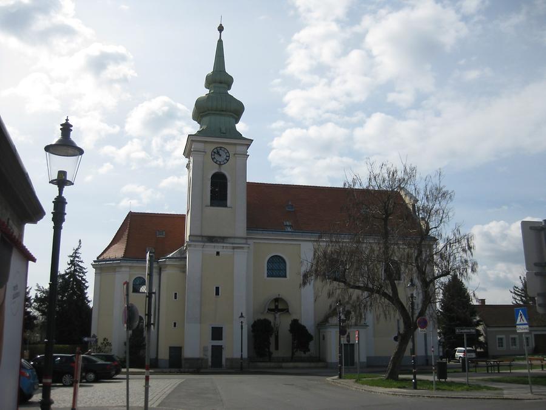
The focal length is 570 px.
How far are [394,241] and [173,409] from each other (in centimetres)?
1413

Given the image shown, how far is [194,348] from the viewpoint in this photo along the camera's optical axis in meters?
40.1

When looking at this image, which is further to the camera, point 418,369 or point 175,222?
point 175,222

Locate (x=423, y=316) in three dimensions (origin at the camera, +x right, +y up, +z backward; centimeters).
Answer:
(700, -518, -2662)

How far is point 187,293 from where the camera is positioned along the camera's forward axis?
4116 cm

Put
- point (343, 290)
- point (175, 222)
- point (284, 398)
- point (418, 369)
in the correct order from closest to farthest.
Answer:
point (284, 398), point (343, 290), point (418, 369), point (175, 222)

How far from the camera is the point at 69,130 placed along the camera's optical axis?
10.3m

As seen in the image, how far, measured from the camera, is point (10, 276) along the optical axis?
9.73m

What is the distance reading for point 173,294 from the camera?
42.8 meters

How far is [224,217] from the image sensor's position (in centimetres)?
4328

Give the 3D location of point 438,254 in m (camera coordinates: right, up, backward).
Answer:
(7.72, -2.29, -26.66)

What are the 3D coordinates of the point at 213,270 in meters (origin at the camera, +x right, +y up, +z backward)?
(-4.39, -4.81, -41.94)

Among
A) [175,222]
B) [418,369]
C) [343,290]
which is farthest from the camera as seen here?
[175,222]

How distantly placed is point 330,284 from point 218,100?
21.5 meters

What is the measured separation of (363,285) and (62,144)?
19.6 meters

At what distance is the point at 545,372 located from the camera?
32438mm

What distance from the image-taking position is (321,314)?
44.5m

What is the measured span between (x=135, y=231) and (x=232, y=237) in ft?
31.5

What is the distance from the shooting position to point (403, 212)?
2767 centimetres

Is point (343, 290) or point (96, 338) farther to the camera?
point (96, 338)

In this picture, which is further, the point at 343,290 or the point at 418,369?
the point at 418,369

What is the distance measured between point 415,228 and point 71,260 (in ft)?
152

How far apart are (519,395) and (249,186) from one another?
32292 mm
